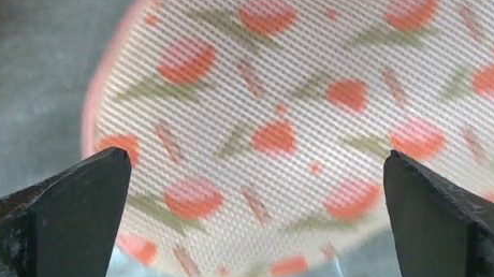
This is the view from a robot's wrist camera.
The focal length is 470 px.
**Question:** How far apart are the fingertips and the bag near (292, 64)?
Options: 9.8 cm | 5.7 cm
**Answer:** 9.8 cm

